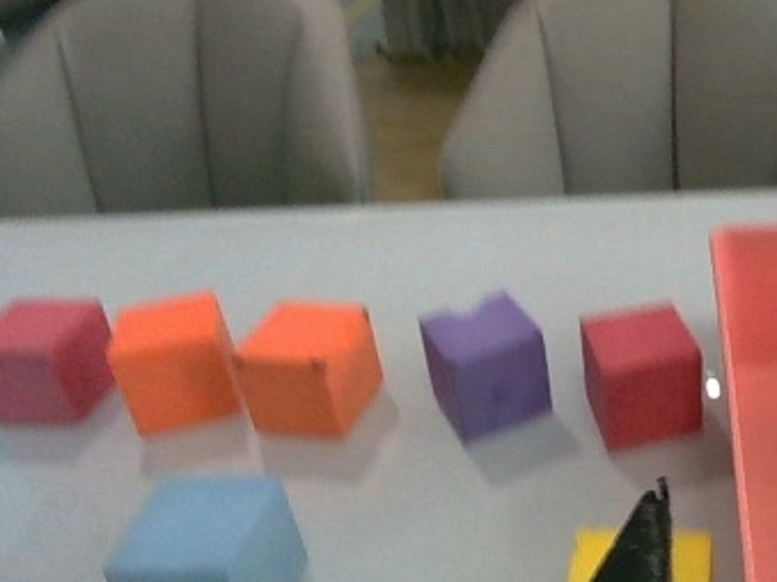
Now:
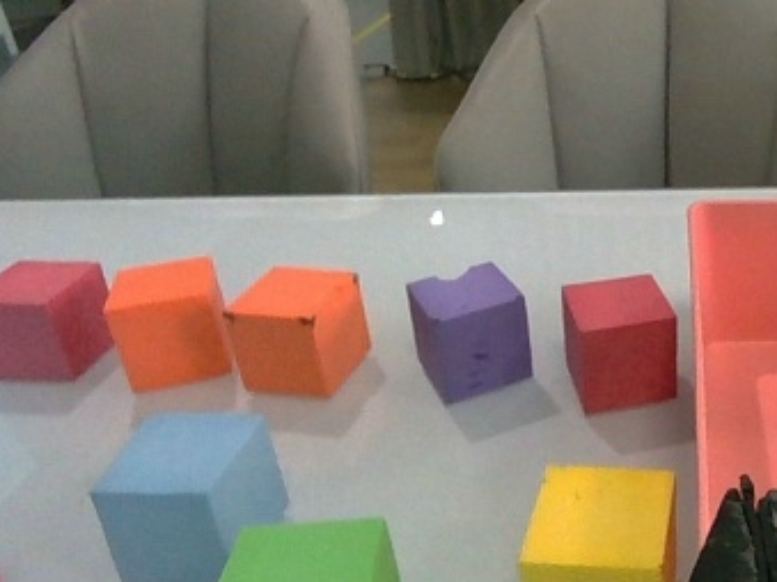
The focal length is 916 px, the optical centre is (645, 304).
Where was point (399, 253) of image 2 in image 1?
[407, 270]
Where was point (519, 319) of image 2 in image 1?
[537, 356]
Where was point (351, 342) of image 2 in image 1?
[364, 380]
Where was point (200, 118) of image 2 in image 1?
[195, 125]
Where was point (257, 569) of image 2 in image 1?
out of view
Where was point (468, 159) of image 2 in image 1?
[472, 162]
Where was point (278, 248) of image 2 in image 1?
[282, 270]
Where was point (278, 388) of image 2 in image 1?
[290, 430]
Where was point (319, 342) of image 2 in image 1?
[332, 385]
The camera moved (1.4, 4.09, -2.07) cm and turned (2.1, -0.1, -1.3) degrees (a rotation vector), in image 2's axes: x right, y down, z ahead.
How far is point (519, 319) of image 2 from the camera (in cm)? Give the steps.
Same point in image 1: (537, 356)
Lens distortion: small
Corrected for the turn = (537, 356) rotated by (-2.1, 0.1, 1.3) degrees = (537, 387)
Parallax in y = 387 - 319 = 68 px
Pixels from centre = 387 - 304 = 83 px
Depth = (focal length × move down - pixels from centre × move ahead) / parallax = (916 × 4.09 - 83 × (-2.07)) / 68 = (3746.44 - (-171.81)) / 68 = 3918.25 / 68 = 57.6 cm
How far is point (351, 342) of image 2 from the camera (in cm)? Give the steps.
Same point in image 1: (364, 380)
Lens distortion: small
Corrected for the turn = (364, 380) rotated by (-2.1, 0.1, 1.3) degrees = (363, 407)
Parallax in y = 407 - 342 = 65 px
Pixels from centre = 407 - 304 = 103 px
Depth = (focal length × move down - pixels from centre × move ahead) / parallax = (916 × 4.09 - 103 × (-2.07)) / 65 = (3746.44 - (-213.21)) / 65 = 3959.65 / 65 = 60.9 cm
